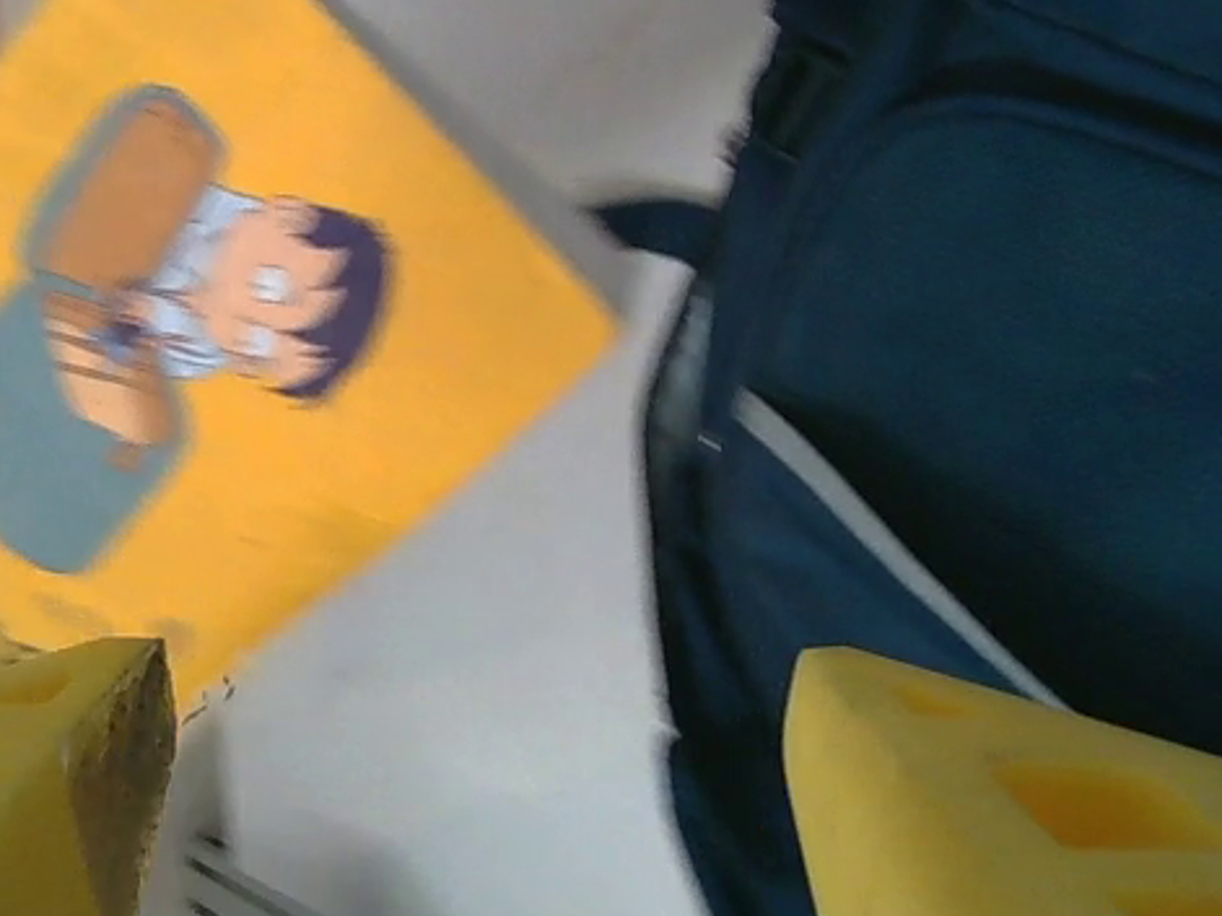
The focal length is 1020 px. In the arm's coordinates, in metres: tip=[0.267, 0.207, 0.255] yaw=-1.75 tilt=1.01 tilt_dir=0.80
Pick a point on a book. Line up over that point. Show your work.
Book: pixel (138, 356)
Spot straight below the gripper: (1193, 515)
Offset right in the picture: about -0.134 m
Offset up in the picture: about 0.031 m
Picture right, in the arm's axes = (cos(yaw), sin(yaw)) = (cos(-1.75), sin(-1.75)) = (-0.178, -0.984)
Picture up, in the arm's axes = (-sin(yaw), cos(yaw)) = (0.984, -0.178)
Move = offset right * picture right + offset up * picture up = -0.134 * (-0.178, -0.984) + 0.031 * (0.984, -0.178) = (0.054, 0.126) m
New position = tip + move = (0.267, 0.207) + (0.054, 0.126) = (0.321, 0.333) m
Length of the move = sqrt(0.054^2 + 0.126^2) = 0.137 m
Lined up already (within 0.02 m)? 0.137 >= 0.02, so no
